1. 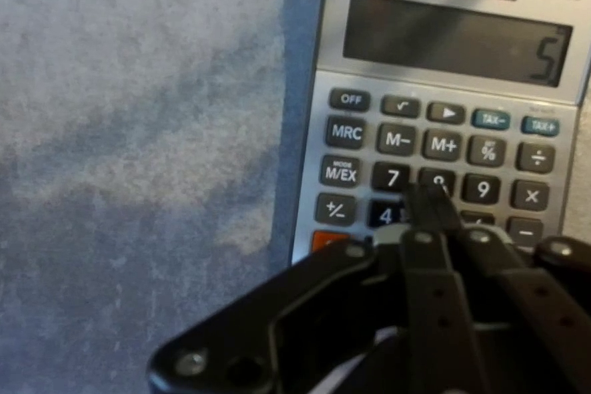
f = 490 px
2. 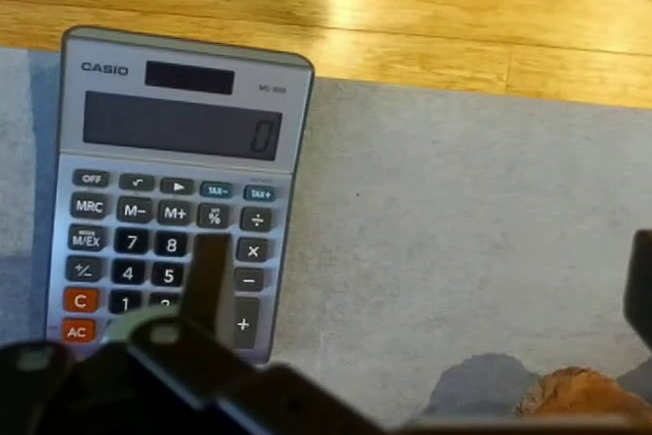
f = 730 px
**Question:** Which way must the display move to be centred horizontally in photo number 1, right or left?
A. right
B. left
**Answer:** B.

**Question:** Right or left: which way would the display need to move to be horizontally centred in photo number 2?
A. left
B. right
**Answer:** B.

